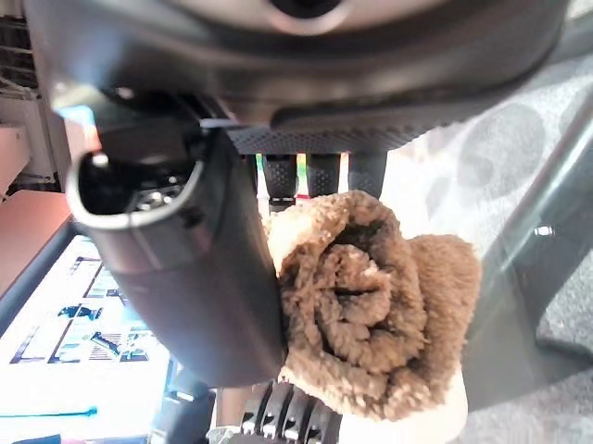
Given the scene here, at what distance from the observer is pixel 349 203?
0.080 meters

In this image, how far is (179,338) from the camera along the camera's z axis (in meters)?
0.072

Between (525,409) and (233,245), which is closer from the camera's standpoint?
(233,245)

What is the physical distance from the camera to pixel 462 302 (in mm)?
82

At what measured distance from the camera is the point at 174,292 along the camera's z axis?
6.1 cm

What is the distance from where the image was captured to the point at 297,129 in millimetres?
64

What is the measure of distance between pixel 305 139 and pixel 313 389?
7.1 centimetres

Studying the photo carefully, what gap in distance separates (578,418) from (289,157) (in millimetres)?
257

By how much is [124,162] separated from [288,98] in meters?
0.035

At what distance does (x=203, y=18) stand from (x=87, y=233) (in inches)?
1.70

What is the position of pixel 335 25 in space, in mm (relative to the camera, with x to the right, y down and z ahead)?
(6, -31, 43)

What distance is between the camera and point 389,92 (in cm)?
5.3

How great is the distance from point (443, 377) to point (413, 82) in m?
0.075

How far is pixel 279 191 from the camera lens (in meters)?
0.139

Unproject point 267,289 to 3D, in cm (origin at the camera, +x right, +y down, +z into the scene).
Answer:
(-0.8, 1.7, 7.7)

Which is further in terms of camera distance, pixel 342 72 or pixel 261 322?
pixel 261 322

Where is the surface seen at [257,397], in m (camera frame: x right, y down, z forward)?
(-0.030, 0.133, 0.221)

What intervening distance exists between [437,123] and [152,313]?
77 mm

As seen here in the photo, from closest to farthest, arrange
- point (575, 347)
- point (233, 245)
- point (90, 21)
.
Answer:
point (90, 21) < point (233, 245) < point (575, 347)

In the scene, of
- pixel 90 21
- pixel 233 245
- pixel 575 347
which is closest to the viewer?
pixel 90 21

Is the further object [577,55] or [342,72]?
[577,55]

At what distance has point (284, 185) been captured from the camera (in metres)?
0.137

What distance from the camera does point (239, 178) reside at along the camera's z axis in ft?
0.206
